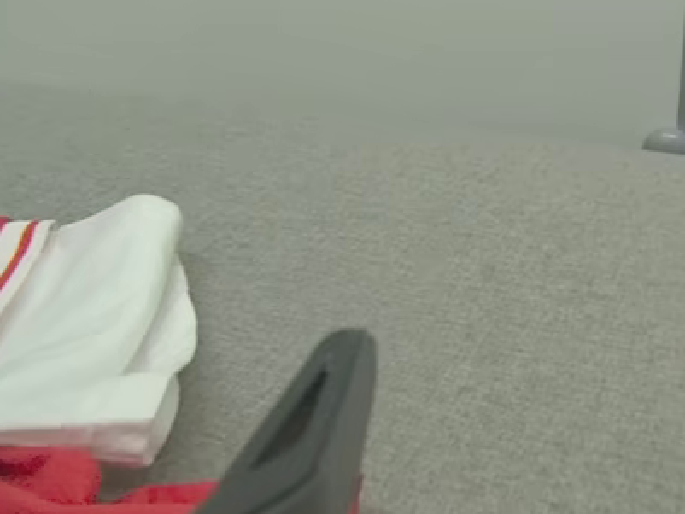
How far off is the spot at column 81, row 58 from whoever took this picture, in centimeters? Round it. Looks like 91 centimeters.
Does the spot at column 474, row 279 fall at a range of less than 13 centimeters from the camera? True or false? False
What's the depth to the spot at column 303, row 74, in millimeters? Depth: 777 millimeters.
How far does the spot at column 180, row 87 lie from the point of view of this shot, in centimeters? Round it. 87 centimeters.
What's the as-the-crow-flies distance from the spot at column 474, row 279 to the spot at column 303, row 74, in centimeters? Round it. Just about 53 centimeters.
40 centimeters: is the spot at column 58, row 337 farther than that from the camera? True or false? False
